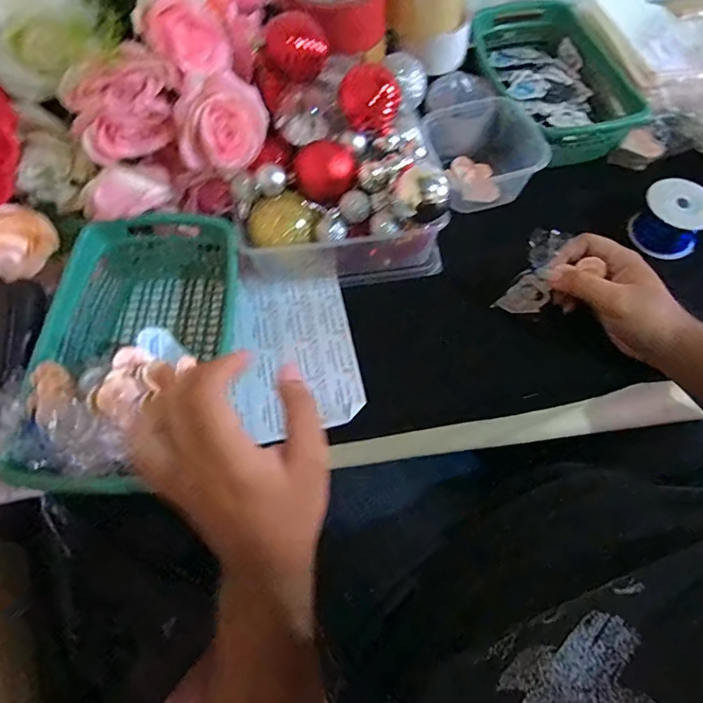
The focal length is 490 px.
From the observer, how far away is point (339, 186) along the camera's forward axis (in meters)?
0.443

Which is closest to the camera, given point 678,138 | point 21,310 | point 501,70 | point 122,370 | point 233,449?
point 233,449

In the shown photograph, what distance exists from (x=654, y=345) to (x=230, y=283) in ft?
1.217

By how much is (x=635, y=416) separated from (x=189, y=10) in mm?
545

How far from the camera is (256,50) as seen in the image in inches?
16.95

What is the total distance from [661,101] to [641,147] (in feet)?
0.190

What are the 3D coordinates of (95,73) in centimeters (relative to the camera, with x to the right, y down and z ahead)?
(-19.9, -21.8, 38.6)

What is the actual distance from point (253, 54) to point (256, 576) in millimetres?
422

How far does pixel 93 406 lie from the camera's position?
0.358m

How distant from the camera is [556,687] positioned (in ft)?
0.723

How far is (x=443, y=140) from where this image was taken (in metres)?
0.571

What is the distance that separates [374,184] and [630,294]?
0.242 metres

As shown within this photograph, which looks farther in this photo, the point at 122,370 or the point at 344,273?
the point at 344,273

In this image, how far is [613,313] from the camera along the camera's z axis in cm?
40.4

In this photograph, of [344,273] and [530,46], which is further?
[530,46]

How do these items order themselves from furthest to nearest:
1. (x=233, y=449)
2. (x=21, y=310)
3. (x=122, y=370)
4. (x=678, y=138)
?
(x=678, y=138)
(x=21, y=310)
(x=122, y=370)
(x=233, y=449)

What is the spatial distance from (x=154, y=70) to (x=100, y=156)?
87 millimetres

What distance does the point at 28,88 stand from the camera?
41.6 cm

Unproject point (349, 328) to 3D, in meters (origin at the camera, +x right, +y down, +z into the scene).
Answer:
(-0.001, -0.023, 0.471)

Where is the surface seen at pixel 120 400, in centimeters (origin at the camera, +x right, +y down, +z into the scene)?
(-16.2, 3.4, 36.2)

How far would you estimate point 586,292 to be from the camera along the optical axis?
16.05 inches

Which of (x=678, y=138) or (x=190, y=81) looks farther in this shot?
(x=678, y=138)

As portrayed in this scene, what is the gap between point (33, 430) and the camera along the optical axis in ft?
1.234
